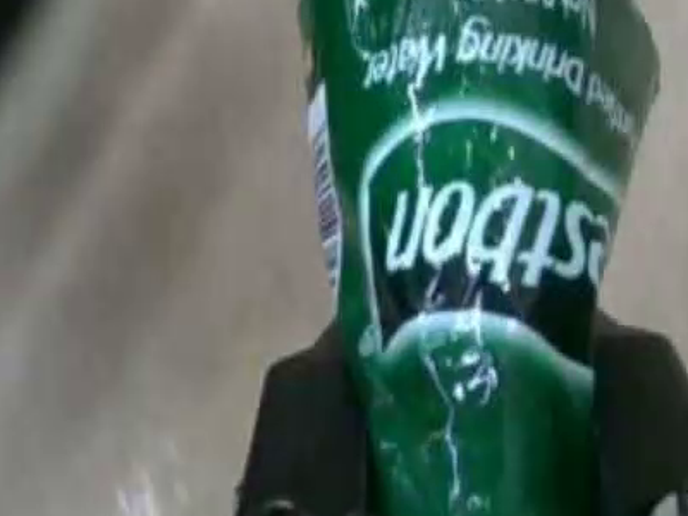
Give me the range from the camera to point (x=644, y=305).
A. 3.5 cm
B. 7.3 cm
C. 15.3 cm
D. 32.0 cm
D
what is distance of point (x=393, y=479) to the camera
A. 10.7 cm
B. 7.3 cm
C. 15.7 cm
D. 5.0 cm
A
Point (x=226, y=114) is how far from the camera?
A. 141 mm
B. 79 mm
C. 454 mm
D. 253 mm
C
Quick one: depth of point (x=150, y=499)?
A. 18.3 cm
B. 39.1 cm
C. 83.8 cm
B
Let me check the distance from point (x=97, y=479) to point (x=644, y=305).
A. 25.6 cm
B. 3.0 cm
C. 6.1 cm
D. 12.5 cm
A
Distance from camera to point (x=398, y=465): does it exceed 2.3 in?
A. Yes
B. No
A
